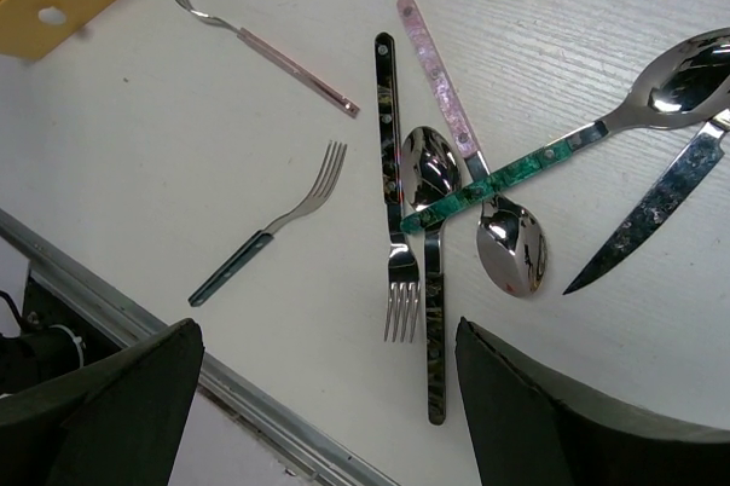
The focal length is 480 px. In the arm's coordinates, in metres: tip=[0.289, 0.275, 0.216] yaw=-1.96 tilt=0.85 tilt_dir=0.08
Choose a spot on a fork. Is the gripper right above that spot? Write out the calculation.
Fork: pixel (325, 184)
Where the gripper would land: (474, 262)
Offset right in the image: about -0.116 m
Offset up in the image: about 0.054 m
Image right, in the arm's axes = (cos(yaw), sin(yaw)) = (cos(-1.96), sin(-1.96)) = (-0.379, -0.925)
Image up, in the arm's axes = (-sin(yaw), cos(yaw)) = (0.925, -0.379)
Move = offset right * image right + offset up * image up = -0.116 * (-0.379, -0.925) + 0.054 * (0.925, -0.379) = (0.094, 0.087) m
Goal = tip + move = (0.289, 0.275) + (0.094, 0.087) = (0.383, 0.362) m
Distance to move = sqrt(0.094^2 + 0.087^2) = 0.128 m
Lined up (within 0.02 m)? 0.128 >= 0.02, so no
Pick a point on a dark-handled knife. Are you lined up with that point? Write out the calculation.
Dark-handled knife: pixel (695, 161)
Where the gripper would land: (474, 262)
Offset right in the image: about 0.120 m
Offset up in the image: about 0.064 m
Image right, in the arm's axes = (cos(yaw), sin(yaw)) = (cos(-1.96), sin(-1.96)) = (-0.379, -0.925)
Image up, in the arm's axes = (-sin(yaw), cos(yaw)) = (0.925, -0.379)
Move = offset right * image right + offset up * image up = 0.120 * (-0.379, -0.925) + 0.064 * (0.925, -0.379) = (0.014, -0.135) m
Goal = tip + move = (0.289, 0.275) + (0.014, -0.135) = (0.303, 0.140) m
Distance to move = sqrt(0.014^2 + (-0.135)^2) = 0.136 m
Lined up (within 0.02 m)? 0.136 >= 0.02, so no
